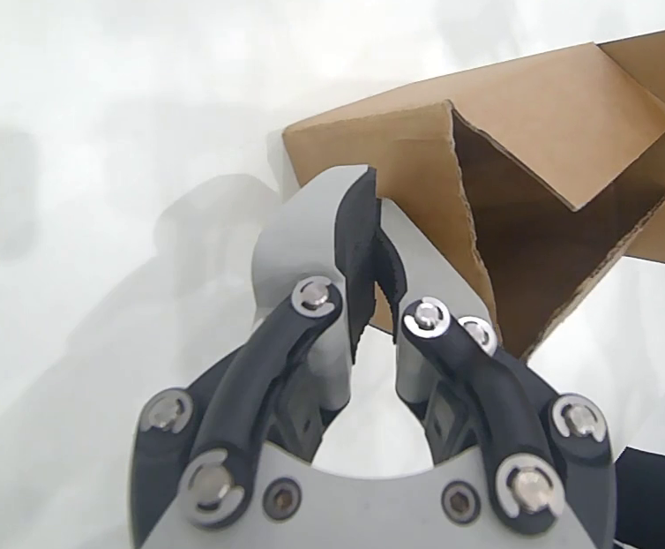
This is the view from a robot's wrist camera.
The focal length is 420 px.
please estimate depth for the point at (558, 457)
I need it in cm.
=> 7.2
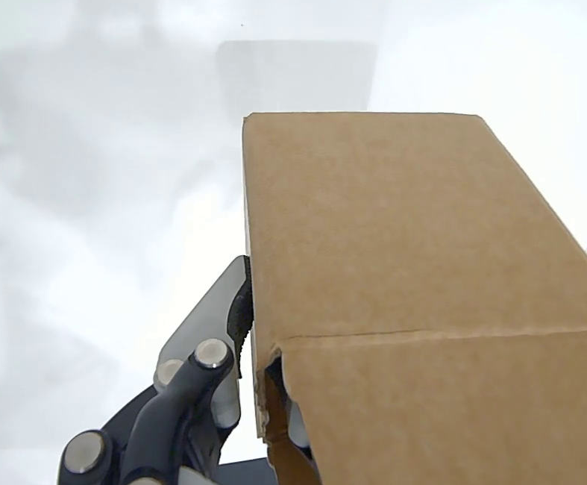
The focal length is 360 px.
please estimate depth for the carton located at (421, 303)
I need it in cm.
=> 7.0
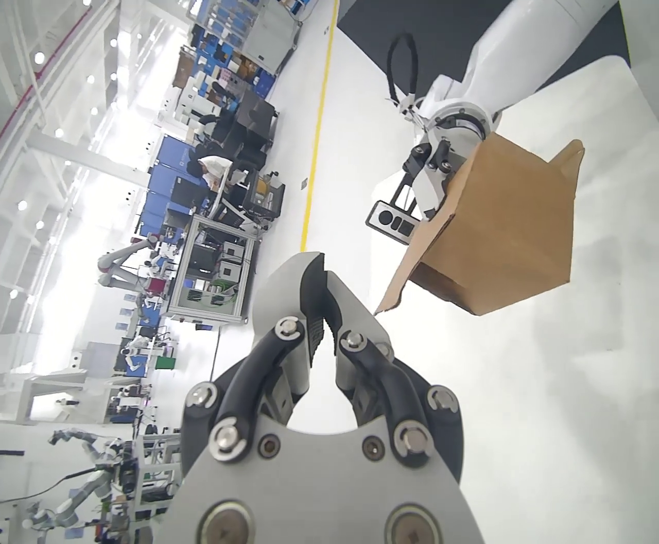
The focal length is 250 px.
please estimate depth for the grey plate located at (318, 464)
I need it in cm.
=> 5.8
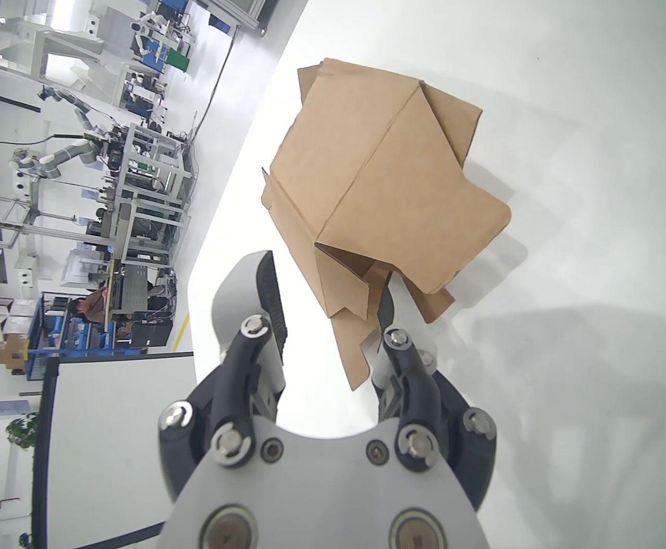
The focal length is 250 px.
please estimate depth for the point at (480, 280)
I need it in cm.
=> 12.1
